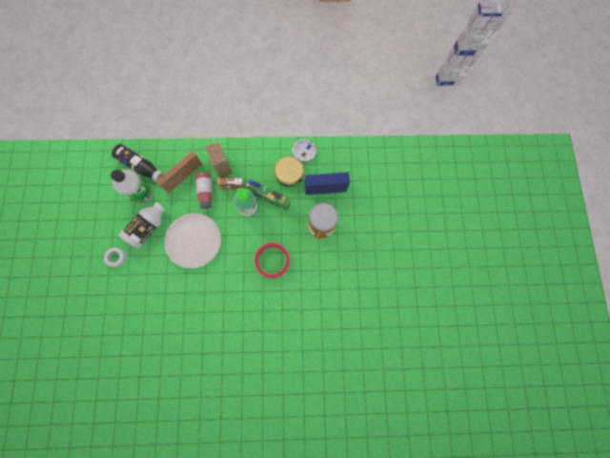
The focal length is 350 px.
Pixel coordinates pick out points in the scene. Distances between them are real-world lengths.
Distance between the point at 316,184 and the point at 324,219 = 111 mm
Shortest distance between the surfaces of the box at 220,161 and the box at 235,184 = 16 mm
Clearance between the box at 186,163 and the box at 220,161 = 31 mm
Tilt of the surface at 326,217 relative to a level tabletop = 0 degrees
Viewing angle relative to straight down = 13 degrees
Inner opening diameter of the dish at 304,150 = 64 mm
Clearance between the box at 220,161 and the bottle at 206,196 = 19 mm
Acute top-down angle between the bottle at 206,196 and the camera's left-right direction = 82 degrees
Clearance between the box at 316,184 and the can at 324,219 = 57 mm
